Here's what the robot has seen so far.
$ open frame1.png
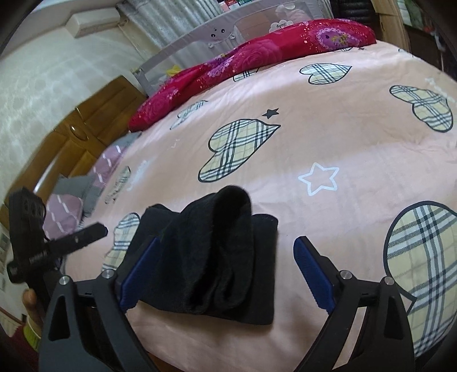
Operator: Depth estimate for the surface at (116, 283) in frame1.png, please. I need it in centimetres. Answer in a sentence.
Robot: The depth of the surface at (116, 283) in frame1.png is 6.3 cm.
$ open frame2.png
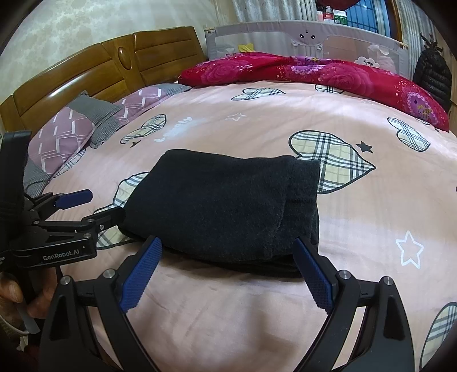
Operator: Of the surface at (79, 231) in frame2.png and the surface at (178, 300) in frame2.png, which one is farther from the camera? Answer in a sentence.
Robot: Measured from the camera, the farther of the surface at (178, 300) in frame2.png and the surface at (79, 231) in frame2.png is the surface at (178, 300) in frame2.png.
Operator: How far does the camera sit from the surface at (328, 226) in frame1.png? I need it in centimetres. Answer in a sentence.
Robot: From the look of it, the surface at (328, 226) in frame1.png is 18.1 cm from the camera.
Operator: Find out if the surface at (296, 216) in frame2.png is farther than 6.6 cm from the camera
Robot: yes
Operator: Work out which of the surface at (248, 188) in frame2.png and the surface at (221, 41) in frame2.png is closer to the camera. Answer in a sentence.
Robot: Checking the surface at (248, 188) in frame2.png against the surface at (221, 41) in frame2.png, the one with less depth is the surface at (248, 188) in frame2.png.
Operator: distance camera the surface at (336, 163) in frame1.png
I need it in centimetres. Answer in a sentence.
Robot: Along the camera's viewing axis, the surface at (336, 163) in frame1.png is 22.4 cm out.
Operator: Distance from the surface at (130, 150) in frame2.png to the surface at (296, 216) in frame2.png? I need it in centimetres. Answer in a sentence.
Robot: The surface at (130, 150) in frame2.png lies at a distance from the surface at (296, 216) in frame2.png of about 48.5 cm.
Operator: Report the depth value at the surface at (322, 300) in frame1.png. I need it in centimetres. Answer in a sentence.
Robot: In camera coordinates, the surface at (322, 300) in frame1.png has a depth of 6.5 cm.
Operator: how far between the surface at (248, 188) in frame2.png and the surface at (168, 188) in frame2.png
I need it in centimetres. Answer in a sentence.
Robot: The 3D distance between the surface at (248, 188) in frame2.png and the surface at (168, 188) in frame2.png comes to 10.0 cm.
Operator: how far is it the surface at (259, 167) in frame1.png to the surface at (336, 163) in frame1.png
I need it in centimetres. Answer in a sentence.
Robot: The surface at (259, 167) in frame1.png and the surface at (336, 163) in frame1.png sit about 13.4 cm from each other.
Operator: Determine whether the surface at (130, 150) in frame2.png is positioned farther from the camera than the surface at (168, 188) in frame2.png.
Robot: yes
